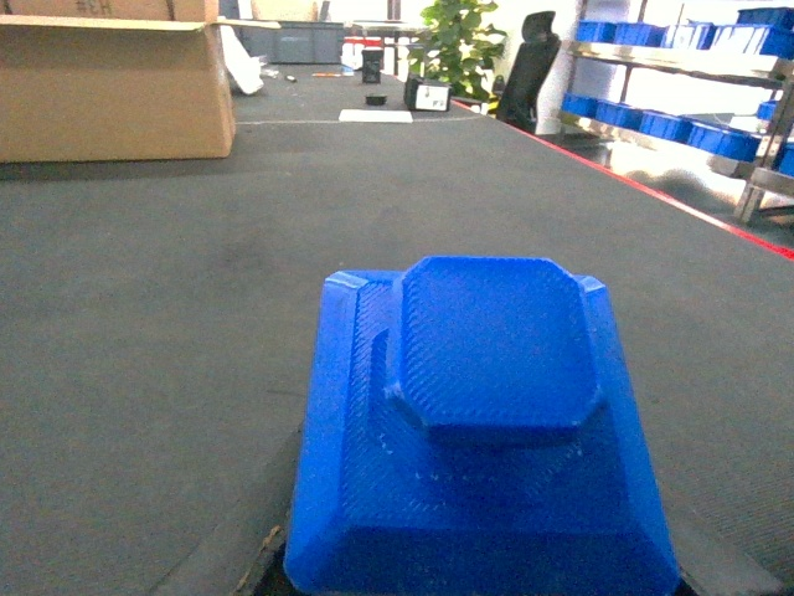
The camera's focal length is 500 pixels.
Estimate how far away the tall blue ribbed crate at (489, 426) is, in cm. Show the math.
Physical size ≈ 4.5 cm
Opposite edges: (304, 426), (639, 426)
Size in pixels = 639 - 304 = 335 px
Distance from the camera = focal length × physical size / size in pixels = 500 × 4.5 / 335 = 6.7 cm
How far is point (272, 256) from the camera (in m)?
0.651
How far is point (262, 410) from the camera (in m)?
0.404
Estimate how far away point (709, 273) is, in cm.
66.2
